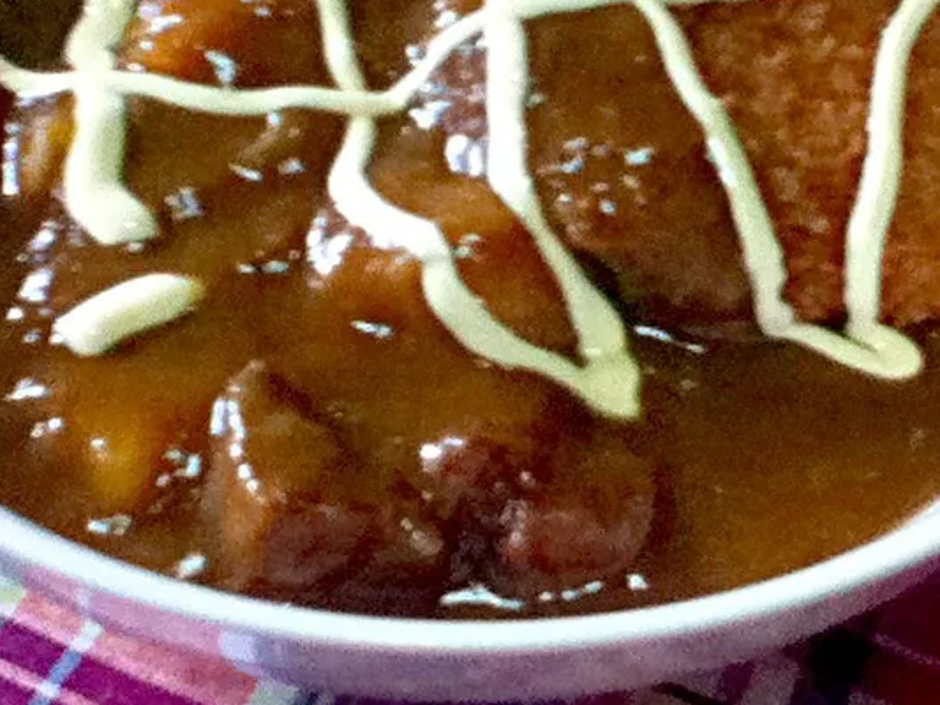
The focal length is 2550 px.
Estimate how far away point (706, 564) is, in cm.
31.7
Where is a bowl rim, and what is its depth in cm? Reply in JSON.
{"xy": [339, 624], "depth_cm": 28.2}
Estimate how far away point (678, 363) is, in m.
0.338
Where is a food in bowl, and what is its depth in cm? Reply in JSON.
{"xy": [462, 194], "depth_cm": 34.1}
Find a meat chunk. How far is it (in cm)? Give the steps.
Position in the image: (298, 497)
Edge pixels: (212, 423), (422, 577)
Size in pixels = √((422 - 212)² + (577 - 423)²) = 260 px
True size ≈ 3.2 cm
Distance from the camera = focal length × true size / size in pixels = 2550 × 3.2 / 260 = 31.4 cm
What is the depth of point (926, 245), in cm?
34.8
